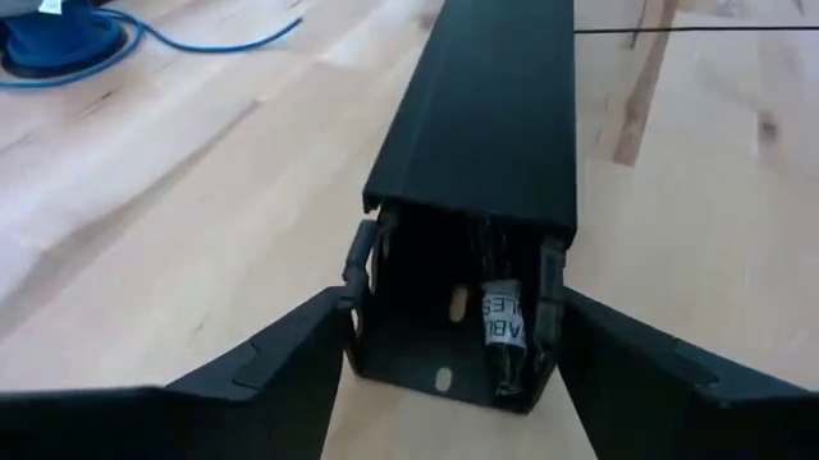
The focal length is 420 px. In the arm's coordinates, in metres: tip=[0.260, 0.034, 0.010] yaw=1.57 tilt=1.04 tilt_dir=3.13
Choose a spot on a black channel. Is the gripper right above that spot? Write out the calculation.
Black channel: at (486, 116)
Where the gripper would land: (448, 325)
Offset right in the picture ≈ 0.011 m
Offset up in the picture ≈ 0.044 m
Picture right, in the arm's axes = (cos(yaw), sin(yaw)) = (cos(1.57), sin(1.57)) = (0.001, 1.000)
Picture up, in the arm's axes = (-sin(yaw), cos(yaw)) = (-1.000, 0.001)
Move = offset right × picture right + offset up × picture up = 0.011 × (0.001, 1.000) + 0.044 × (-1.000, 0.001) = (-0.044, 0.011) m
New position = tip + move = (0.260, 0.034) + (-0.044, 0.011) = (0.216, 0.045) m
Distance to move = √((-0.044)² + 0.011²) = 0.045 m
Lined up (within 0.02 m)? 0.045 ≥ 0.02, so no
